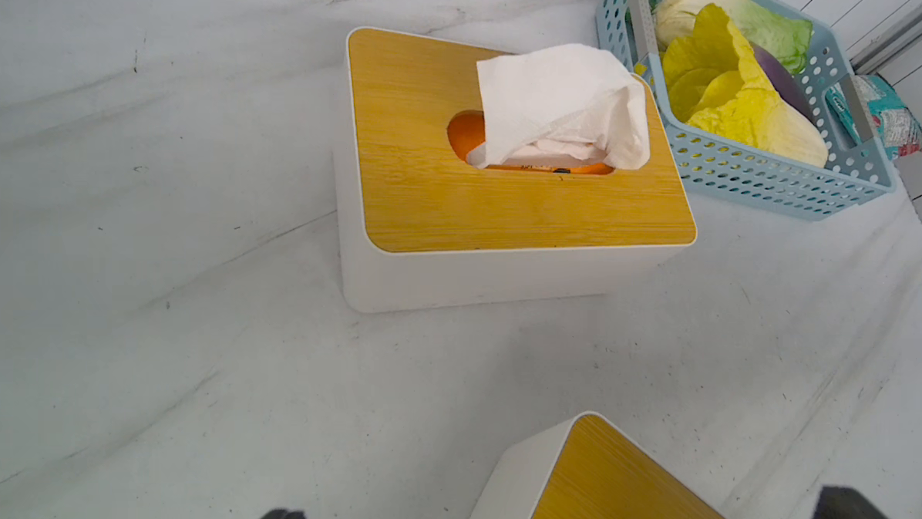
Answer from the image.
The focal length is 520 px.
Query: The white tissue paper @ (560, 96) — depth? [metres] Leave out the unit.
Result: 0.257
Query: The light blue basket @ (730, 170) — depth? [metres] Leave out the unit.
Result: 0.454
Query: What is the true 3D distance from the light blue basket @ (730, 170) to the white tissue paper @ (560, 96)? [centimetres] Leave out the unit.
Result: 25.3
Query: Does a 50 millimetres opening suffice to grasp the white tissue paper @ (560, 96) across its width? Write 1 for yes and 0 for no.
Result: 0
